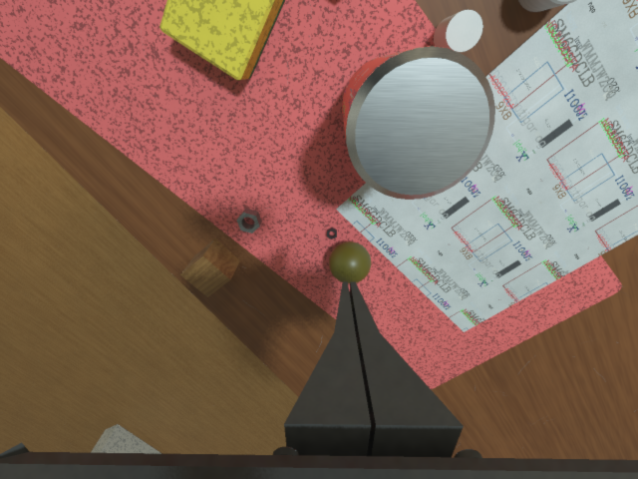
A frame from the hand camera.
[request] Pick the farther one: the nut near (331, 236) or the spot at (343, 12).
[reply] The nut near (331, 236).
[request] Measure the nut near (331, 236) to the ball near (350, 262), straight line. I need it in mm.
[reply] 40 mm.
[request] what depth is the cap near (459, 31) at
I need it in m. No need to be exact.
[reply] 0.20 m.
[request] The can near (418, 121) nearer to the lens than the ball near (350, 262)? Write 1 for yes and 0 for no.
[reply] 1
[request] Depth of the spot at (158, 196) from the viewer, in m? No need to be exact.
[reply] 0.30 m.
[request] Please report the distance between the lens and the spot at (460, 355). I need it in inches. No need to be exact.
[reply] 15 in.
